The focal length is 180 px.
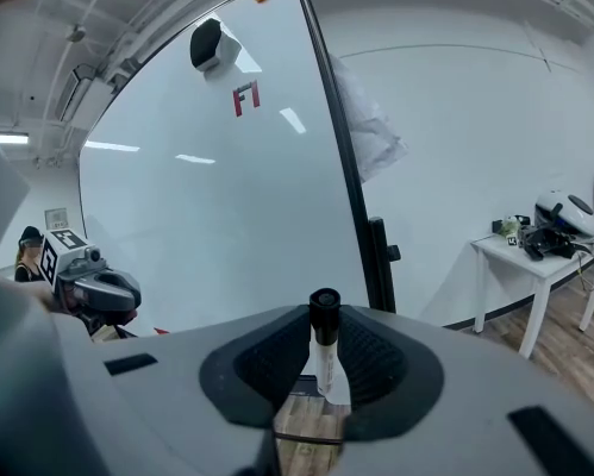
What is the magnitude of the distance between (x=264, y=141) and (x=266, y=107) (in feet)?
0.189

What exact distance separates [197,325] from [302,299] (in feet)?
1.018

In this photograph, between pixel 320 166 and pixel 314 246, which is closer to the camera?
pixel 320 166

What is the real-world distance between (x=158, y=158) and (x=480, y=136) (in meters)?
1.634

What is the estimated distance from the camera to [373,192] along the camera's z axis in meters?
1.011

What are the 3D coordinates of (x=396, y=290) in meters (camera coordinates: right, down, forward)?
(0.675, 0.379, 1.102)

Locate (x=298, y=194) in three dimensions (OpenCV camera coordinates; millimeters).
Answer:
(1, -66, 267)

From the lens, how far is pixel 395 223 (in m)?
1.010

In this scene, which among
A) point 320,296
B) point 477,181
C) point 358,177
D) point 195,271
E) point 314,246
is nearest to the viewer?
point 320,296

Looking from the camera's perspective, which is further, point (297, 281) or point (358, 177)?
point (297, 281)

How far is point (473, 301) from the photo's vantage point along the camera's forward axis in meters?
0.946

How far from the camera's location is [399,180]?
0.947 metres

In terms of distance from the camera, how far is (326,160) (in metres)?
0.243

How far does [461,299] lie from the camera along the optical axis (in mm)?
972

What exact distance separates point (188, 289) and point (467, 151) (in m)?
1.536

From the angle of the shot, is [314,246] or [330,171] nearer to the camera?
[330,171]

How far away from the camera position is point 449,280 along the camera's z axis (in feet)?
3.202

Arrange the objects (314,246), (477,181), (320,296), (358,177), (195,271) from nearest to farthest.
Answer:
(320,296), (358,177), (314,246), (195,271), (477,181)

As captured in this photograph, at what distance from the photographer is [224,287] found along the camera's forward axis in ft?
1.158

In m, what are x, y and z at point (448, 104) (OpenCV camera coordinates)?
(0.961, -0.864, 0.726)

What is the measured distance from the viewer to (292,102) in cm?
23.6

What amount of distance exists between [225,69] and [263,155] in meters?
0.205

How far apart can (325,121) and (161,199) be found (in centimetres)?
38.3
